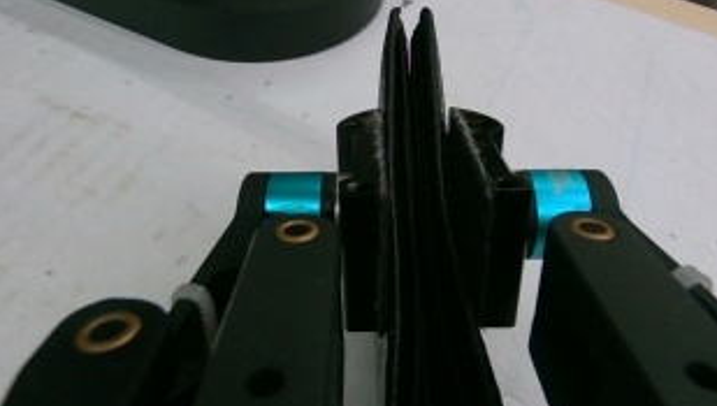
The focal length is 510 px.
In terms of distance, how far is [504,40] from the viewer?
0.898ft

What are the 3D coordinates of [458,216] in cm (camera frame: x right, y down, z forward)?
(2.0, 0.3, 10.2)

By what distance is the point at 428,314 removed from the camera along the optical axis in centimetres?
8.8

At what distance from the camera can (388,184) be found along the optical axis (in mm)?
94

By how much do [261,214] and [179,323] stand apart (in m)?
0.029

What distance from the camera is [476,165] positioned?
95 millimetres

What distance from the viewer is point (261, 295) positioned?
0.065m

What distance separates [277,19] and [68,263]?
0.135 meters

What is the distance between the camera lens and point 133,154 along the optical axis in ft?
0.695

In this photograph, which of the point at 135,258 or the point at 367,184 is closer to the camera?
the point at 367,184

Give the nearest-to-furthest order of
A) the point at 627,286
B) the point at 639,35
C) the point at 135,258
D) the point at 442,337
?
the point at 627,286 → the point at 442,337 → the point at 135,258 → the point at 639,35

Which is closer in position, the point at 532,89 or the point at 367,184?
the point at 367,184

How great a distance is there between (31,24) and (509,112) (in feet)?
0.816

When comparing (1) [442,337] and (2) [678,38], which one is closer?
(1) [442,337]

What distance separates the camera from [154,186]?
0.663 feet

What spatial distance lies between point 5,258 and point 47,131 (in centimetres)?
6.3

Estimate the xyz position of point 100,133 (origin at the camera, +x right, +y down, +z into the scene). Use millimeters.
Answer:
(-110, -30, 218)

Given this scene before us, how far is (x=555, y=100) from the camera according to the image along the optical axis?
246mm

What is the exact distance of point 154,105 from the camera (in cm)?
22.9

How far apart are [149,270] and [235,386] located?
0.464ft

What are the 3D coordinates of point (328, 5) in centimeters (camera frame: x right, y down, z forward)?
(-1.4, -9.5, 23.8)

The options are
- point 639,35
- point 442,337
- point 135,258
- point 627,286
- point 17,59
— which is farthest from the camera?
point 639,35
